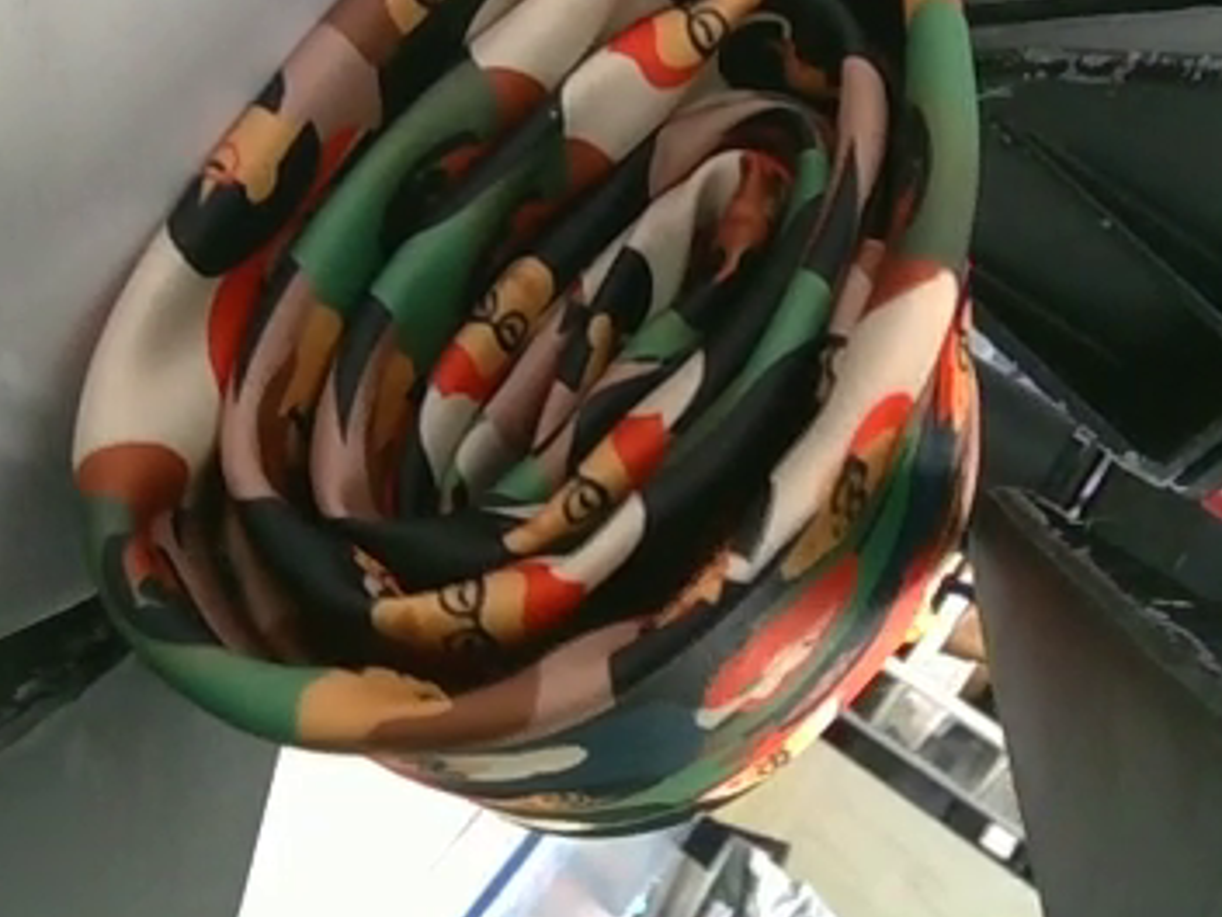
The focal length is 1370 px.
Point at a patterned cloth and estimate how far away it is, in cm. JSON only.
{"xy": [522, 453], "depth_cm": 11.6}
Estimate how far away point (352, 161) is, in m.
0.115
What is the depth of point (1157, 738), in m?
0.097
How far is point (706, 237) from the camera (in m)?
0.119
